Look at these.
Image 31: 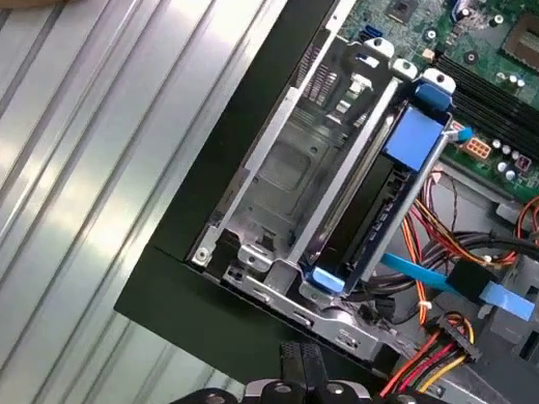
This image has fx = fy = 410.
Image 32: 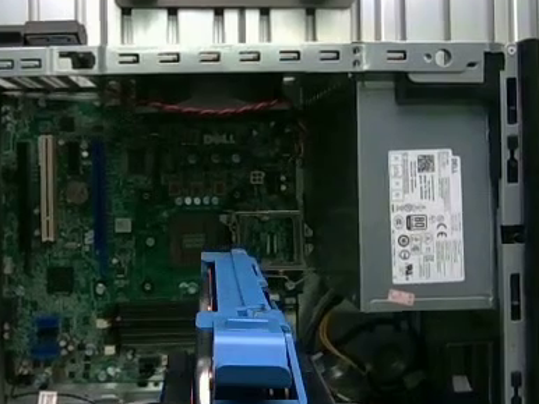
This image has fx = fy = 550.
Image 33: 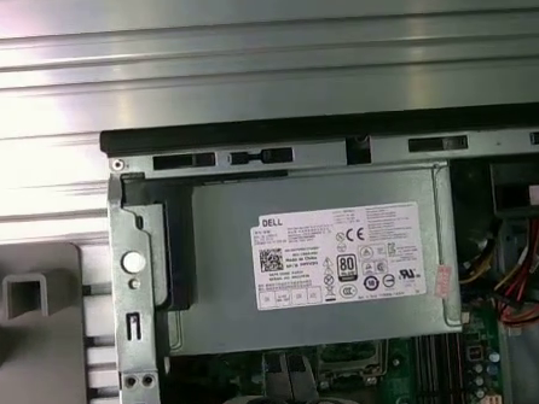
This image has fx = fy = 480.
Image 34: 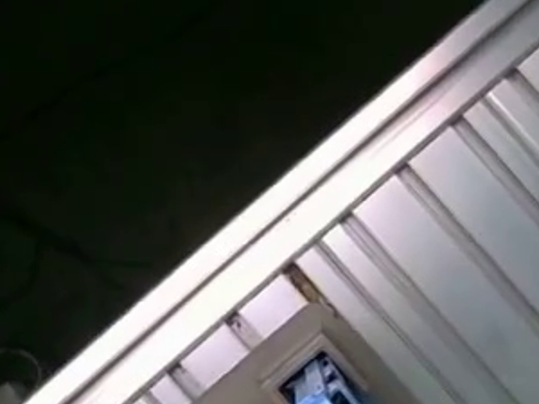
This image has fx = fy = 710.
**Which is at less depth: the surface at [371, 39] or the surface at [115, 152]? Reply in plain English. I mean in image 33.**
The surface at [115, 152].

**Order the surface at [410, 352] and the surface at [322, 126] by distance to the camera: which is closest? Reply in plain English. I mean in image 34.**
It looks like the surface at [410, 352] is nearer.

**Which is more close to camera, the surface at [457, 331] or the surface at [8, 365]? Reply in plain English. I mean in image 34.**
The nearer one is the surface at [457, 331].

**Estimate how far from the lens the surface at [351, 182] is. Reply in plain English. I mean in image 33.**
The surface at [351, 182] sits about 220 millimeters away.

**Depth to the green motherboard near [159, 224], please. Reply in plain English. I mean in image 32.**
The depth is 451 millimeters.

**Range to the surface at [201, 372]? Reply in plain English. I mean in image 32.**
I'd estimate 134 millimeters.

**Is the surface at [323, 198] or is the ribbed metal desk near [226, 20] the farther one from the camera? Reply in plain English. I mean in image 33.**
The ribbed metal desk near [226, 20] lies farther out.

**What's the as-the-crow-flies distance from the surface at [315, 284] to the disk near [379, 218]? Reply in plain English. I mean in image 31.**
~47 millimeters

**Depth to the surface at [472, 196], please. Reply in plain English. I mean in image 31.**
353 millimeters, roughly.

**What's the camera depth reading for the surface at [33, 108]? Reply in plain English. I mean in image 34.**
Approximately 1252 millimeters.

